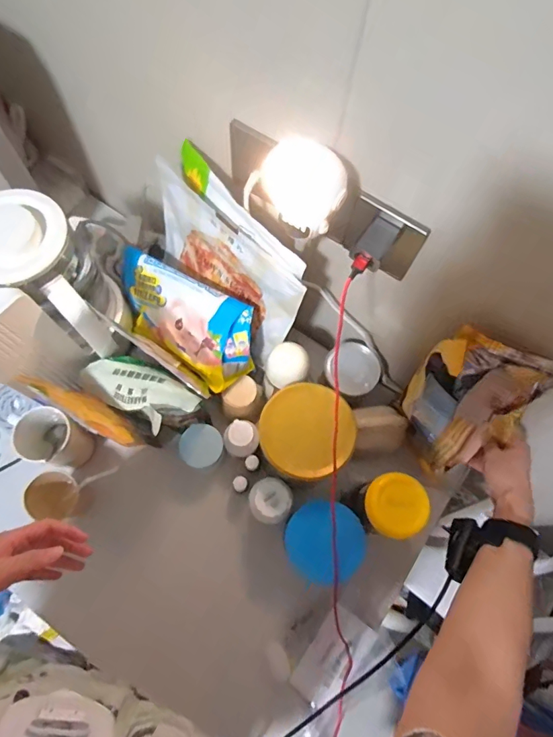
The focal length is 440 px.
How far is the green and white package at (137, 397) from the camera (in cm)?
60.3
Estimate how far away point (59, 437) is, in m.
0.622
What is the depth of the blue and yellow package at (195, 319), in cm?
65.8
